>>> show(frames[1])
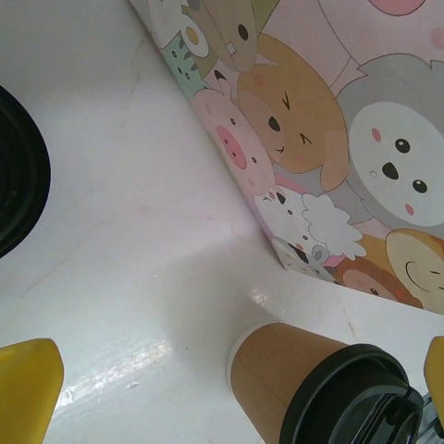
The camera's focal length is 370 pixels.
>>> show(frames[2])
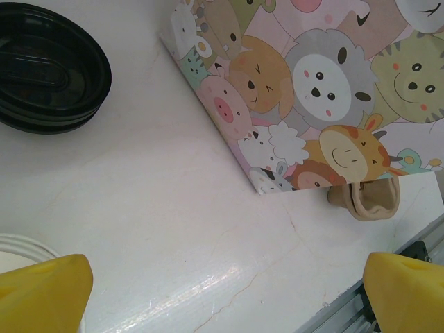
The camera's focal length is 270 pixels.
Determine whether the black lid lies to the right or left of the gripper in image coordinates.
Left.
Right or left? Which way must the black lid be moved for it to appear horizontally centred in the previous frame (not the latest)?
Left.
